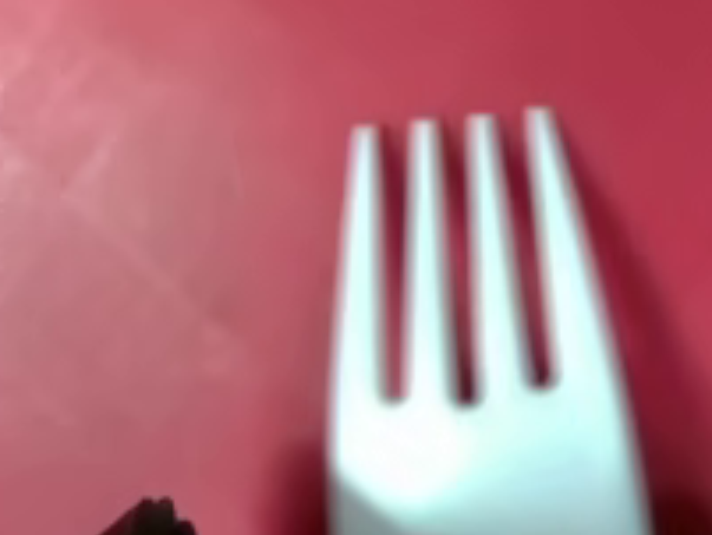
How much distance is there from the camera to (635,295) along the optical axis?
99 millimetres

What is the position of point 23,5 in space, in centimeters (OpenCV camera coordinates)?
(-3.2, -2.6, 11.3)

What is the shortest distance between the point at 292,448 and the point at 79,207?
0.031m

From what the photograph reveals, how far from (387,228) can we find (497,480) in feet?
0.080

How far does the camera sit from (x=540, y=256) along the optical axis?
0.100 m

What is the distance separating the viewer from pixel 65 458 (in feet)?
0.382

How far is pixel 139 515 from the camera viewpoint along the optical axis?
0.302 feet

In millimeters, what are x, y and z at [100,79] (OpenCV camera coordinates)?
(-24, -18, 111)

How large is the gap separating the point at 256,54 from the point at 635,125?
0.117 ft

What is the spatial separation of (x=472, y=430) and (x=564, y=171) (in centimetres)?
2.3

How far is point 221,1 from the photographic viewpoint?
10.7 centimetres

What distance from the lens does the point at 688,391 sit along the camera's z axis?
3.90 inches

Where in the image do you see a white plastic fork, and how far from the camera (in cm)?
(490,519), 9.5 cm

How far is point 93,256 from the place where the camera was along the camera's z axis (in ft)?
0.372

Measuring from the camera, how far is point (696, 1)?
0.314 ft
